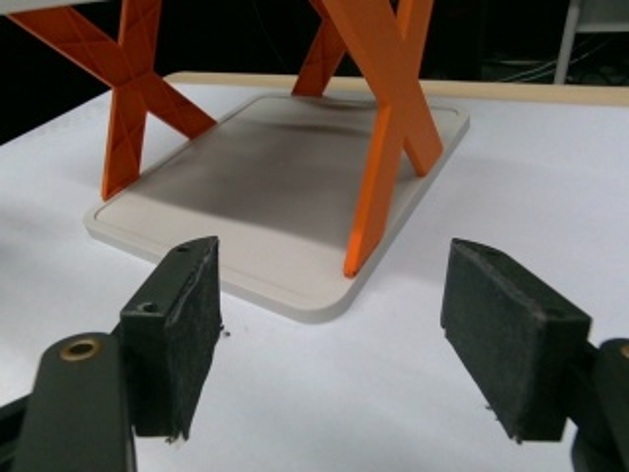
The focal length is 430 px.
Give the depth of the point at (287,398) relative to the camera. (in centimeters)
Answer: 20.1 cm.
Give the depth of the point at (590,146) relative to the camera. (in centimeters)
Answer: 32.5 cm.
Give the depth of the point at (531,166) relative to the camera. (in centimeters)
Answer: 31.7 cm.
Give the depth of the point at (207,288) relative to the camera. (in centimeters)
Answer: 9.0 cm.
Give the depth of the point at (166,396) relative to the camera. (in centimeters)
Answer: 6.9 cm.
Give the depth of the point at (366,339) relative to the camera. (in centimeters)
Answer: 22.1 cm.
